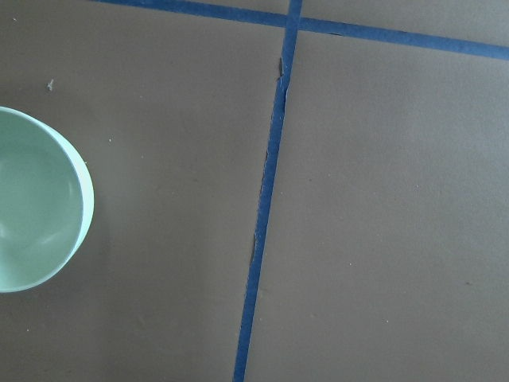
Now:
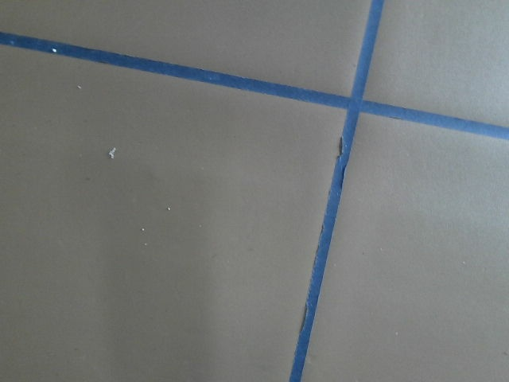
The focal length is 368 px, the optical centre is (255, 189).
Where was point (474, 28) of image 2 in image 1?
out of view
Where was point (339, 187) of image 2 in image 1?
[282, 110]
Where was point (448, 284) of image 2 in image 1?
[402, 209]
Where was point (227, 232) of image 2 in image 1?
[169, 163]
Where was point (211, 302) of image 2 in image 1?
[157, 236]
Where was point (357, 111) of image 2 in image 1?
[295, 29]
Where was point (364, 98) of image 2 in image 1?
[302, 15]
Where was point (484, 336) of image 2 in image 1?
[444, 264]
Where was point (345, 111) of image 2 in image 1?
[283, 29]
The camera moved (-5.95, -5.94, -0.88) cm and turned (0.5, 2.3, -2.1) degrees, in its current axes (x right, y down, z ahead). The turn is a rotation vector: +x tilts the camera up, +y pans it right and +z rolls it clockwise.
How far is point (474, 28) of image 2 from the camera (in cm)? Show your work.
Match in image 1: out of view, so can't triangulate
Depth ≈ 29.7 cm
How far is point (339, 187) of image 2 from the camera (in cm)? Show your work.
Match in image 1: (282, 110)
Lens distortion: small
With the camera's turn undone = (282, 110) rotated by (-0.5, -2.3, 2.1) degrees = (270, 114)
Shift in y = 114 − 187 = -73 px
Pixels from centre = 114 − 189 = -75 px
Depth = (focal length × move down − pixels from centre × move ahead) ÷ shift = (368 × (-5.94) − (-75) × (-0.88)) ÷ (-73) = (-2185.92 − 66) ÷ (-73) = -2251.92 ÷ (-73) = 30.8 cm
